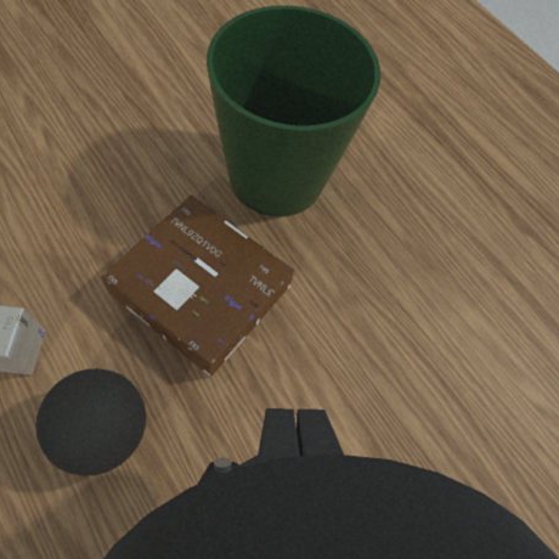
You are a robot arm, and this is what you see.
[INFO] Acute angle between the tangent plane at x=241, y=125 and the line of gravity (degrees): 7
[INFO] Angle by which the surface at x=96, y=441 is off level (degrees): 37
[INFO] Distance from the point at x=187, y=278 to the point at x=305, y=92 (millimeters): 124
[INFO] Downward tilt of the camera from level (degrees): 63
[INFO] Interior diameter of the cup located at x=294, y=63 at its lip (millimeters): 73
